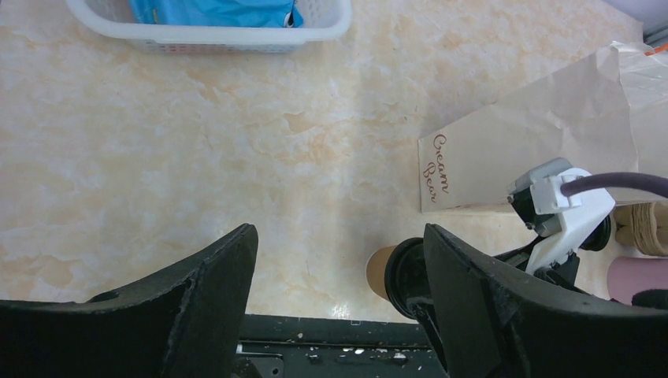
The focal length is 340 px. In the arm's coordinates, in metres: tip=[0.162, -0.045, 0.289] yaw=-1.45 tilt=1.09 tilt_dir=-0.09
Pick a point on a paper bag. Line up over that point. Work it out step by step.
Paper bag: at (585, 116)
Going straight down, the gripper lands at: (253, 245)
Gap right in the picture ~ 0.237 m
Gap up in the picture ~ 0.104 m
Picture right, in the arm's axes = (cos(yaw), sin(yaw)) = (cos(-1.45), sin(-1.45)) = (0.121, -0.993)
Picture up, in the arm's axes = (-sin(yaw), cos(yaw)) = (0.993, 0.121)
Move = gap right * picture right + gap up * picture up = 0.237 * (0.121, -0.993) + 0.104 * (0.993, 0.121) = (0.132, -0.223) m
New position = tip + move = (0.162, -0.045) + (0.132, -0.223) = (0.294, -0.268) m
Length of the move = sqrt(0.132**2 + (-0.223)**2) = 0.259 m
Lined up to begin with (within 0.02 m)? 0.259 >= 0.02, so no
